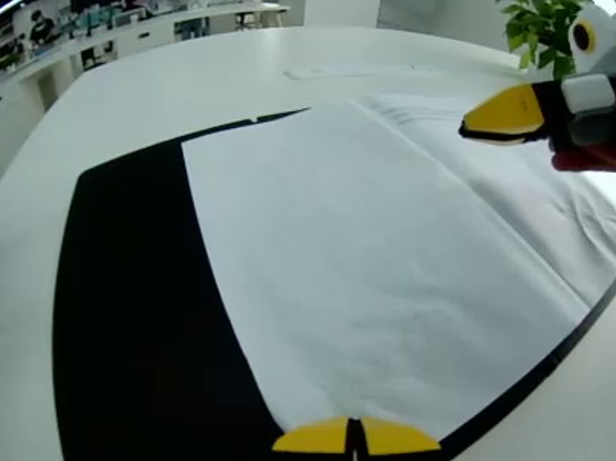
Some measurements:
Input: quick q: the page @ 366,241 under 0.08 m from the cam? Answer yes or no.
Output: no
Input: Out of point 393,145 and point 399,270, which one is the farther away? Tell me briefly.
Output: I think point 393,145.
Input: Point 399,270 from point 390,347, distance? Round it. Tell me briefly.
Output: 0.05 m
